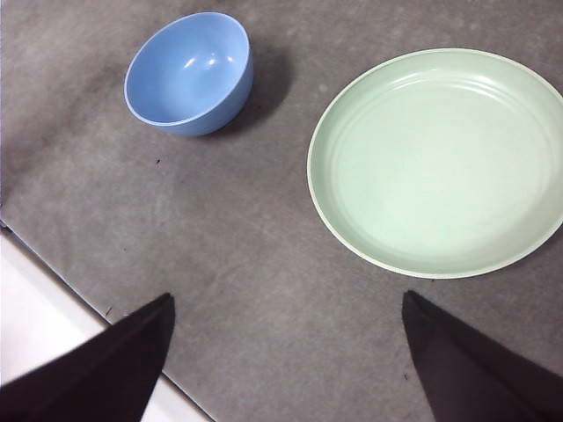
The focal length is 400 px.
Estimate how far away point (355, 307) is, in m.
0.31
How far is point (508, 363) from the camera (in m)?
0.08
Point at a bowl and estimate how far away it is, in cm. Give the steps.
Location: (188, 79)
Edges: (127, 73), (252, 73)
Size in pixels = 252 - 127 = 125 px
Actual size ≈ 13.1 cm
Distance from the camera = focal length × actual size / size in pixels = 400 × 13.1 / 125 = 41.9 cm
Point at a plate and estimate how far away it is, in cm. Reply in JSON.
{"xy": [435, 169], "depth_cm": 32.6}
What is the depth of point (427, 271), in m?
0.29
